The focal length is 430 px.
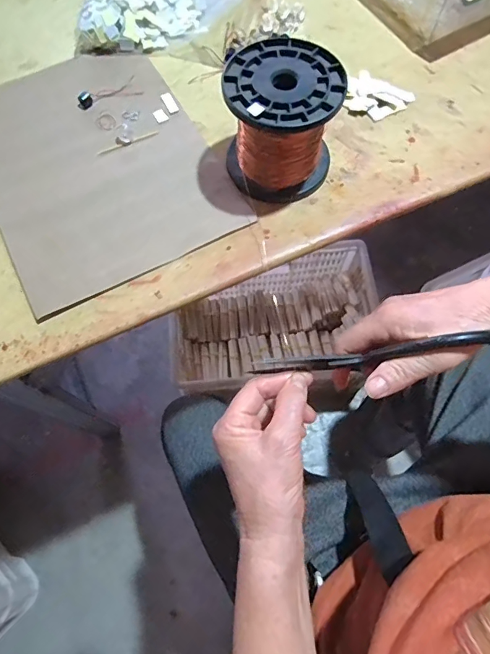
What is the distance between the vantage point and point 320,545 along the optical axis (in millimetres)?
457

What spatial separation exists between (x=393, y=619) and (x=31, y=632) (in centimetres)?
95.8

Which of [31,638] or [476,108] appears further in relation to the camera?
[31,638]

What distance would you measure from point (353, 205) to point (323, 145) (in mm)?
66

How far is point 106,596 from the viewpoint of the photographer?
94.0cm

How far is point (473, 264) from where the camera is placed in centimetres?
92.9

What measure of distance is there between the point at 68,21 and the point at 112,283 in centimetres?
34.1

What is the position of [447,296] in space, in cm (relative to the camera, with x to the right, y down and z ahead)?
(14.9, -2.2, 31.7)

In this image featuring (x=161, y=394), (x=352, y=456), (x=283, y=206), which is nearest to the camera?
(x=283, y=206)

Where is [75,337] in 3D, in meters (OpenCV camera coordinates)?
(-0.136, 0.009, 0.346)

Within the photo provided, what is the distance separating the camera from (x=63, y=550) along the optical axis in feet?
3.163

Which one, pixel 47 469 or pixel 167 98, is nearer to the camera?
pixel 167 98

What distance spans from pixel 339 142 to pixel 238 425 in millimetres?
293

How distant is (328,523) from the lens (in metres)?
0.472

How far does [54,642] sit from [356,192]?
1074 mm

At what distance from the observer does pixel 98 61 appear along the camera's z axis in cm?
46.2

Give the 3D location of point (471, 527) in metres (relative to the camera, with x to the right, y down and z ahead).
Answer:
(0.201, 0.178, 0.383)

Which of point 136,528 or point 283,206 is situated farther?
point 136,528

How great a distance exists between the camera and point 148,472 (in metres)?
1.037

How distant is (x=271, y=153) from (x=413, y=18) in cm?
27.9

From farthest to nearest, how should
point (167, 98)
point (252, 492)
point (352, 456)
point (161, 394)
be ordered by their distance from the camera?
point (161, 394) → point (352, 456) → point (167, 98) → point (252, 492)

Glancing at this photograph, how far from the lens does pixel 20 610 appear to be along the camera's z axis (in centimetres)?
89.7

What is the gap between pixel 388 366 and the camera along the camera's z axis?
0.305m
